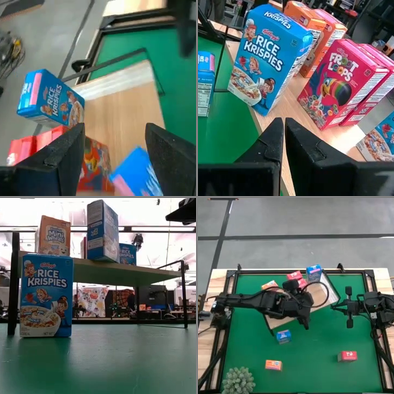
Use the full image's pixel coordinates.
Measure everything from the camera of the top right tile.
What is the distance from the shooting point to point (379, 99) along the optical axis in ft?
0.987

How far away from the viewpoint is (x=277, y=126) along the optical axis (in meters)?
0.091

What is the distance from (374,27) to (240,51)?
15.423ft

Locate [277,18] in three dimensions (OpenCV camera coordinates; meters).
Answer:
(-0.021, -0.088, 0.196)

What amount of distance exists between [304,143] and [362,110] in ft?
0.836

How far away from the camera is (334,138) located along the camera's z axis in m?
0.287

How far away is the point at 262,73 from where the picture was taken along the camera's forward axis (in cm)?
21.9

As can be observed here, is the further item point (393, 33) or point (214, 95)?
point (393, 33)

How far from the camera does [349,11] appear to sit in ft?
12.274

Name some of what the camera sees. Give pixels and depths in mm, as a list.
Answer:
- orange box (307,22): 293 mm

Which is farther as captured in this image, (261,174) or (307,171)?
(307,171)

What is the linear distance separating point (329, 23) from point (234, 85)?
207 millimetres

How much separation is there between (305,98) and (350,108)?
7.0 cm

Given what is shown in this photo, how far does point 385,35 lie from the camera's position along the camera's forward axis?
4224 mm

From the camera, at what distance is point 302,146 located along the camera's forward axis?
0.233 ft

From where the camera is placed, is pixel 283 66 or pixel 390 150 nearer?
pixel 283 66

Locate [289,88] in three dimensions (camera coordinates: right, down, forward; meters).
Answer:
(-0.013, -0.018, 0.336)

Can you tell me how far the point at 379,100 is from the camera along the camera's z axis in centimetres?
30.5
